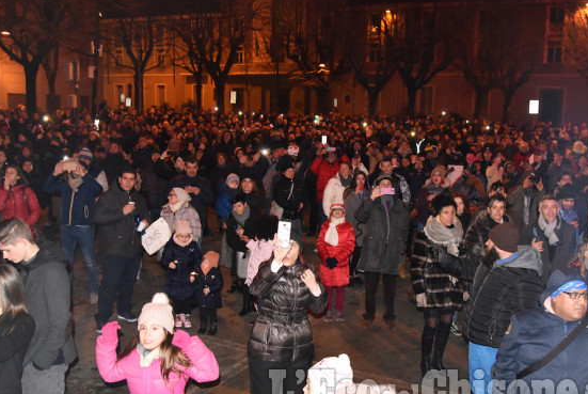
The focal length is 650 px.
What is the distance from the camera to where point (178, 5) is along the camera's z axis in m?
38.7

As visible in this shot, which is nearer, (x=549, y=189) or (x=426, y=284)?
(x=426, y=284)

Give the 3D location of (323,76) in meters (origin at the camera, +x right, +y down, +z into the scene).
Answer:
(2.05, -8.29, 44.51)

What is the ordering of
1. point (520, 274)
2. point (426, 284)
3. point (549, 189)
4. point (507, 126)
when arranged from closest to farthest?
1. point (520, 274)
2. point (426, 284)
3. point (549, 189)
4. point (507, 126)

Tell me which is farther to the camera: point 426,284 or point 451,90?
point 451,90

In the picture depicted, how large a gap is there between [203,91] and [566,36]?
3322 cm

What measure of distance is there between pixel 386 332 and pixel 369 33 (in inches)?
1690

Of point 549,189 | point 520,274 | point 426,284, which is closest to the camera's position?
point 520,274

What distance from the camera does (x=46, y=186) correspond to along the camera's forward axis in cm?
823

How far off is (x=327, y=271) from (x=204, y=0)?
112ft

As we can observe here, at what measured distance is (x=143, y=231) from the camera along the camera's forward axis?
7531 mm

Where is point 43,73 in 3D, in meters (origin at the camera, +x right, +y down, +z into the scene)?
(-21.61, -10.67, 55.40)

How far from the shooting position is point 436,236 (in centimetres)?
607

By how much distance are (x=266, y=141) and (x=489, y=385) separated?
471 inches

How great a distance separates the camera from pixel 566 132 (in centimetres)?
2655

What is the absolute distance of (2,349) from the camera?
12.8ft

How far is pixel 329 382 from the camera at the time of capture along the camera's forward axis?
3084 mm

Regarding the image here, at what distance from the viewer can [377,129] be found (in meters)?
23.6

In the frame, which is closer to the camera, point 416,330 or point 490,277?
point 490,277

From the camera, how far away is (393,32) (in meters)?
46.6

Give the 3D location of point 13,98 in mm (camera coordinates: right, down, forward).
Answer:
(-23084, -8075, 52855)

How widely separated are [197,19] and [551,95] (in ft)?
97.7

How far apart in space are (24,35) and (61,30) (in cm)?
169
